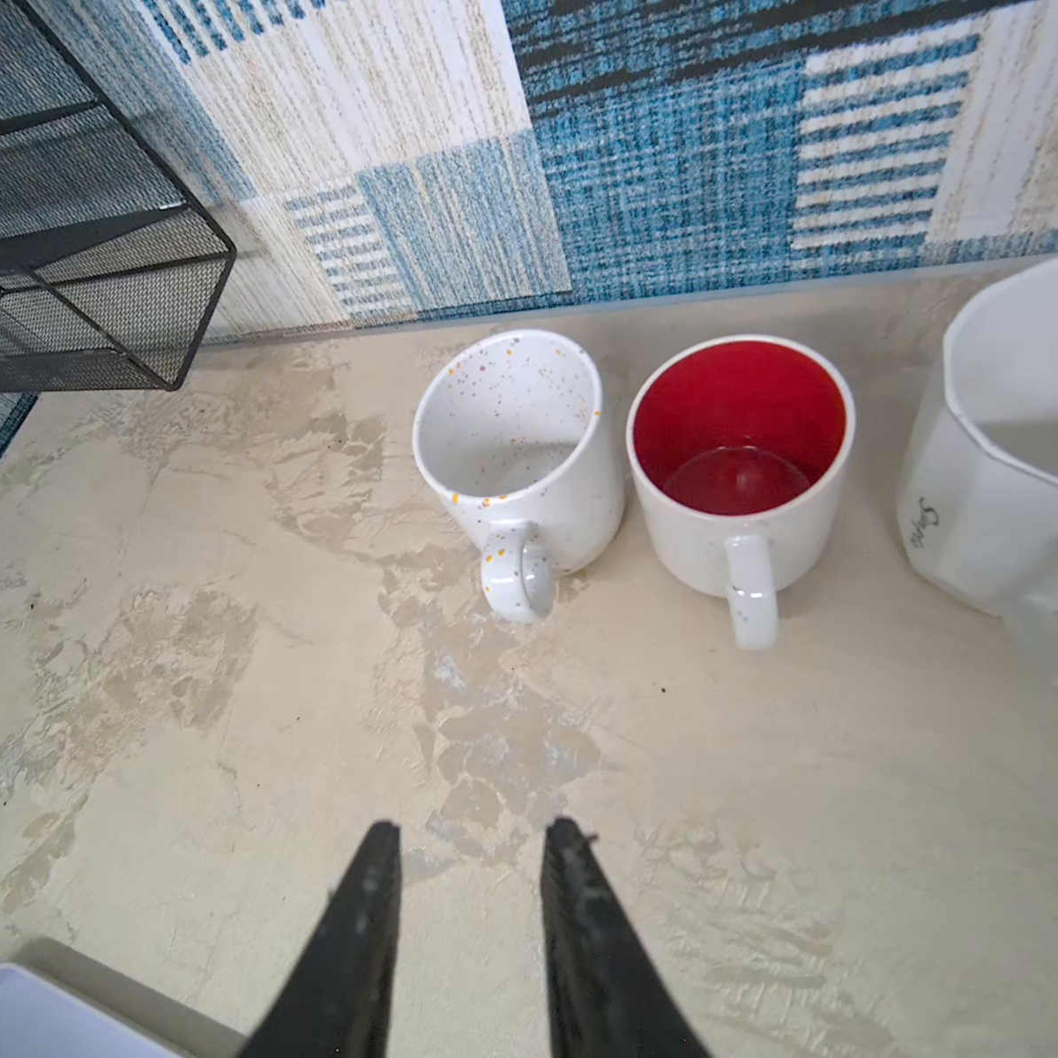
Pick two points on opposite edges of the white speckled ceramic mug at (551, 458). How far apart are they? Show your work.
True size ≈ 7.5 cm
Endpoints: (448, 512), (609, 429)
Size in the image = sqrt((609 - 448)^2 + (512 - 429)^2) = 181 px
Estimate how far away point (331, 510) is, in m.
0.41
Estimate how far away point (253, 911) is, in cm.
30.4
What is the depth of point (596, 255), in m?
0.41
